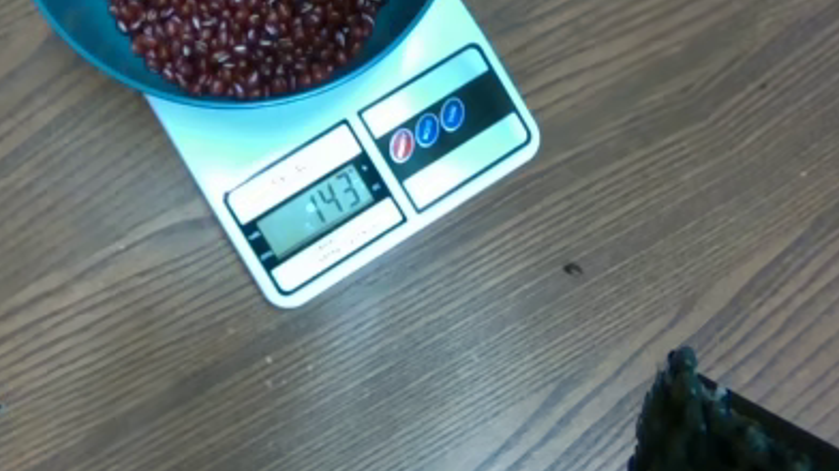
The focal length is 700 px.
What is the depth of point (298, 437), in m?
0.32
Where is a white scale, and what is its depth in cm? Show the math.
Position in the image: (332, 172)
Edge pixels: (215, 209), (489, 46)
Apparent span = √((489 - 215)² + (209 - 46)²) = 319 px
True span ≈ 15.0 cm
Distance from the camera = focal length · true span / apparent span = 700 · 15.0 / 319 = 32.9 cm
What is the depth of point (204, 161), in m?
0.32
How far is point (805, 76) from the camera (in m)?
0.36
